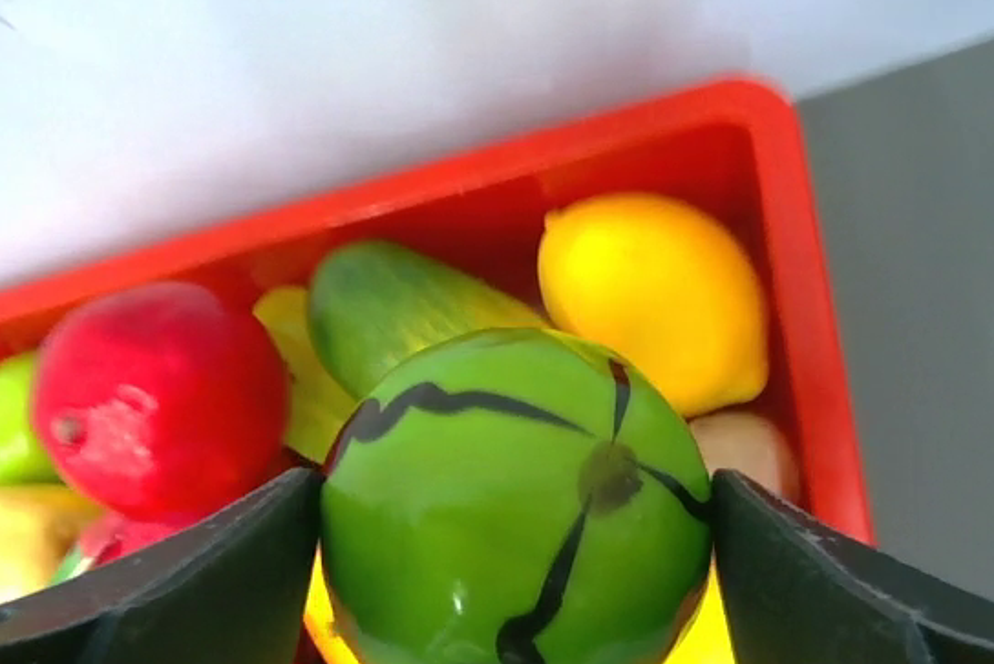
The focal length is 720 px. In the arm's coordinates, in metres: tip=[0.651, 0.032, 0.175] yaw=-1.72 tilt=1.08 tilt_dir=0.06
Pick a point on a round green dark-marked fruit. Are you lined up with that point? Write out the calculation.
Round green dark-marked fruit: at (497, 544)
Spot straight below the gripper: (515, 483)
Offset right in the picture ≈ 0.011 m (measured parallel to the ground, though from here the point appears left of the landing spot)
Offset up in the picture ≈ -0.011 m
Picture right, in the arm's axes = (cos(yaw), sin(yaw)) = (cos(-1.72), sin(-1.72)) = (-0.149, -0.989)
Picture up, in the arm's axes = (-sin(yaw), cos(yaw)) = (0.989, -0.149)
Move = offset right × picture right + offset up × picture up = 0.011 × (-0.149, -0.989) + (-0.011) × (0.989, -0.149) = (-0.013, -0.009) m
Goal = tip + move = (0.651, 0.032) + (-0.013, -0.009) = (0.638, 0.023) m
Distance to move = √((-0.013)² + (-0.009)²) = 0.016 m
Lined up (within 0.02 m)? 0.016 < 0.02, so yes
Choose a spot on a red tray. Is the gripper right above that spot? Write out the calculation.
Red tray: at (781, 180)
Spot straight below the gripper: (515, 483)
Offset right in the picture ≈ 0.056 m
Offset up in the picture ≈ 0.085 m
Picture right, in the arm's axes = (cos(yaw), sin(yaw)) = (cos(-1.72), sin(-1.72)) = (-0.149, -0.989)
Picture up, in the arm's axes = (-sin(yaw), cos(yaw)) = (0.989, -0.149)
Move = offset right × picture right + offset up × picture up = 0.056 × (-0.149, -0.989) + 0.085 × (0.989, -0.149) = (0.076, -0.068) m
Goal = tip + move = (0.651, 0.032) + (0.076, -0.068) = (0.727, -0.036) m
Distance to move = √(0.076² + (-0.068)²) = 0.102 m
Lined up (within 0.02 m)? 0.102 ≥ 0.02, so no
